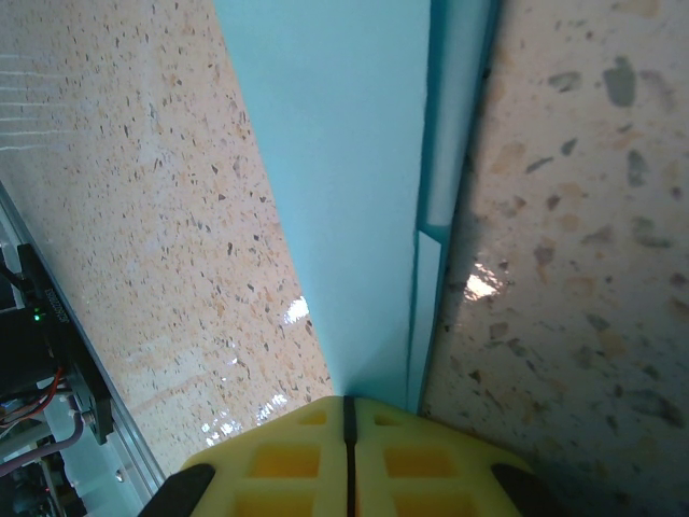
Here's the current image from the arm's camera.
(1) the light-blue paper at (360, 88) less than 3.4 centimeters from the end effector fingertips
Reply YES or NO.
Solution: NO
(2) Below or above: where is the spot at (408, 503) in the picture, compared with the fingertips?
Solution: below
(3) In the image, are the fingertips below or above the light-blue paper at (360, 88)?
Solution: below
